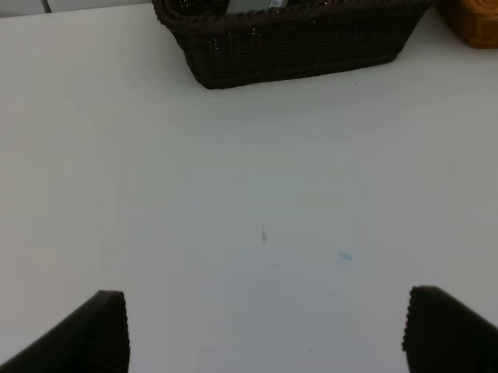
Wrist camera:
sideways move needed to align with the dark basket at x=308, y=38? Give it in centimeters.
Right: 5.9 cm.
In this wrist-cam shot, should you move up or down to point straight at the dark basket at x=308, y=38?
Up.
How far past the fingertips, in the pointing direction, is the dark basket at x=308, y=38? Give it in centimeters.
About 43.0 cm.
